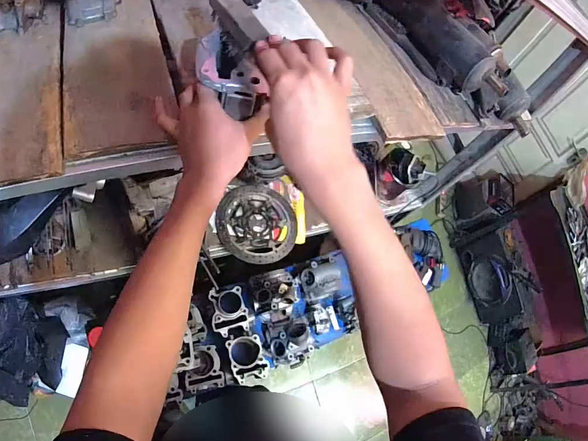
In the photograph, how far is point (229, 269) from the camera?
1.367 m

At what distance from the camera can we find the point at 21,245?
0.669 m

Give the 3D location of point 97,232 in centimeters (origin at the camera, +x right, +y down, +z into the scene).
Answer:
(-52.3, 3.4, 87.3)

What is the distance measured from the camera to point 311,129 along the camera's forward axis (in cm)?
31.1

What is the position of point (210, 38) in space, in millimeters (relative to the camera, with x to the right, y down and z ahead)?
(-98, -237, 420)

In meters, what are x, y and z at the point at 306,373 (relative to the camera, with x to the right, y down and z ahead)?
(0.081, 0.663, 1.493)

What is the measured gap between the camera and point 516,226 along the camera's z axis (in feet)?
5.897

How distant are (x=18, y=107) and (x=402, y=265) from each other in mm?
526

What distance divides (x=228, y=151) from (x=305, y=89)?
137 millimetres

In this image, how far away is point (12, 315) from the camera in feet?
2.888

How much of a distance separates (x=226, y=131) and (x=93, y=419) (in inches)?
13.29

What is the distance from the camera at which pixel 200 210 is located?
1.264ft

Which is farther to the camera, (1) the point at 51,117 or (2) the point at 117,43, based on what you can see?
(2) the point at 117,43

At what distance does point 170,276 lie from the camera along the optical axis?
0.342 meters

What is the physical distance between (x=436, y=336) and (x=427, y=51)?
67.2cm

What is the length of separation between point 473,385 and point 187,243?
6.789ft

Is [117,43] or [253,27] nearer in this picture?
[253,27]

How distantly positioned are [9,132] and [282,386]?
1.404m

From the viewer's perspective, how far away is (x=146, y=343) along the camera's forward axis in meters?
0.306

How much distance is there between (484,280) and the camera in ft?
6.216
